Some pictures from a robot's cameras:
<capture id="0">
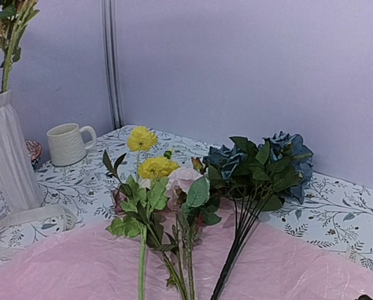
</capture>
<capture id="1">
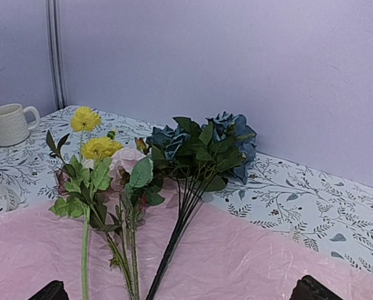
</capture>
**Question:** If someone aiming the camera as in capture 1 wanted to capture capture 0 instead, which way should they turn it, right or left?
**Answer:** left

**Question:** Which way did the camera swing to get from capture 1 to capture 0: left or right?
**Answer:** left

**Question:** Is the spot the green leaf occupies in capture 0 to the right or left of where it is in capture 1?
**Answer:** right

